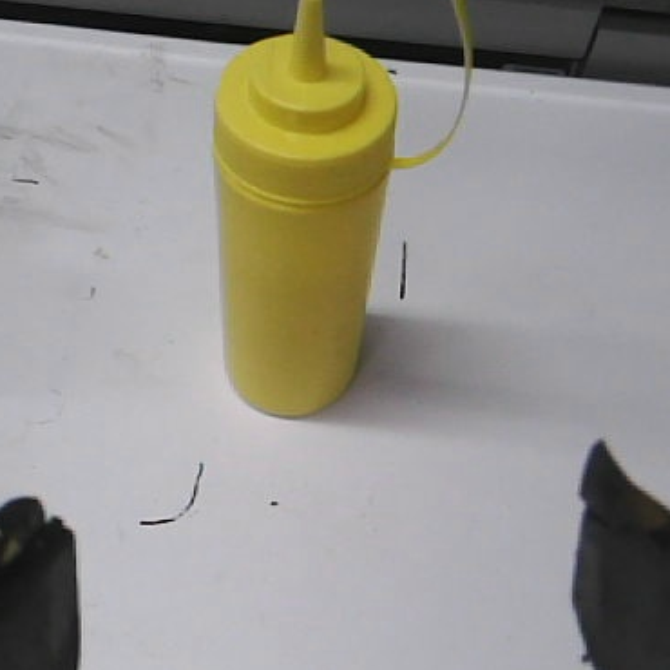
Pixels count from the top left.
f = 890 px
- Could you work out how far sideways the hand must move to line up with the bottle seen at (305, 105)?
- 0.3 cm left.
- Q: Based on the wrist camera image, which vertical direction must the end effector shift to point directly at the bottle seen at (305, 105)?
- Up.
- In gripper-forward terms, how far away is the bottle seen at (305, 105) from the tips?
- 18.0 cm.
